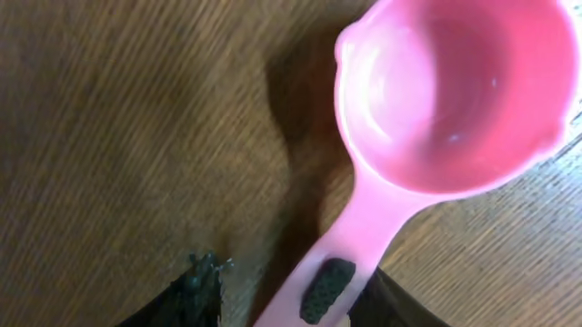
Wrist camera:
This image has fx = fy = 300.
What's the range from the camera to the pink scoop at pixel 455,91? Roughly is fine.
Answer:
8 cm
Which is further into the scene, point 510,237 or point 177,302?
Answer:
Point 510,237
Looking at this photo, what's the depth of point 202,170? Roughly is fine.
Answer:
9 cm
